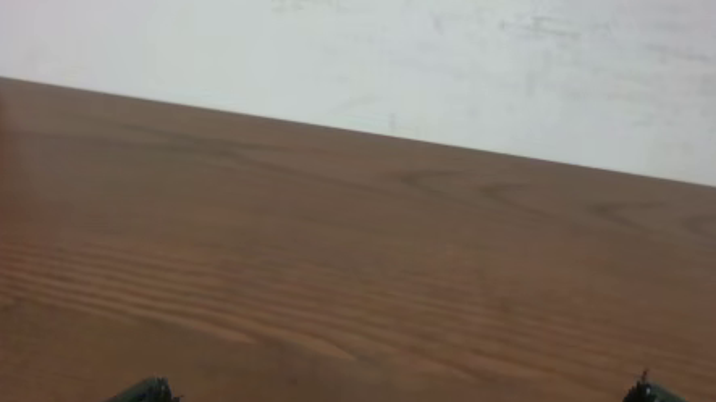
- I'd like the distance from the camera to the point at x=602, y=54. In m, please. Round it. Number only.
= 0.54
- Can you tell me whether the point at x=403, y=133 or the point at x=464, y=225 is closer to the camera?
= point at x=464, y=225
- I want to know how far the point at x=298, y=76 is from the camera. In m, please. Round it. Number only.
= 0.61
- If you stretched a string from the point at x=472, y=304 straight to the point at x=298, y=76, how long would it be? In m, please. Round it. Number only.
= 0.35
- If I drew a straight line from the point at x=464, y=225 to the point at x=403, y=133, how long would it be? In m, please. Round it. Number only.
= 0.19
